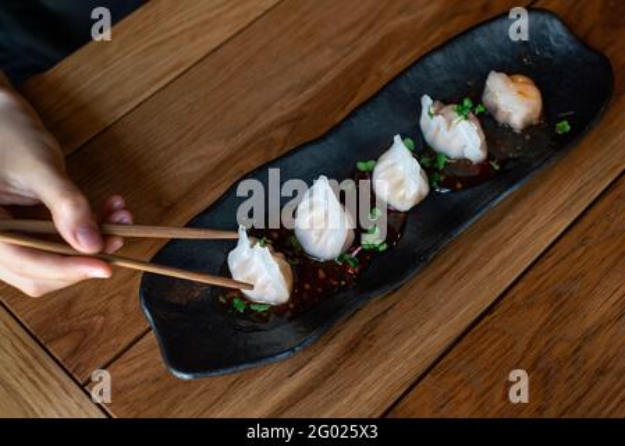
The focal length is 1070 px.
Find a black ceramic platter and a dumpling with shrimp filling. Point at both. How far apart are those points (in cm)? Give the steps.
Black ceramic platter: pixel (366, 140), depth ≈ 71.1 cm
Dumpling with shrimp filling: pixel (323, 222), depth ≈ 65.1 cm
Gap in the image plane ≈ 6.2 cm
Depth gap = 71.1 - 65.1 = 6.0 cm
Total distance = √(gap in the image plane² + depth gap²) = √(6.2² + 6.0²) = 8.6 cm
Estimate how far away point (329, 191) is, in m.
0.657
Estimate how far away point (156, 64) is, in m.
0.749
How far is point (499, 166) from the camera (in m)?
0.699
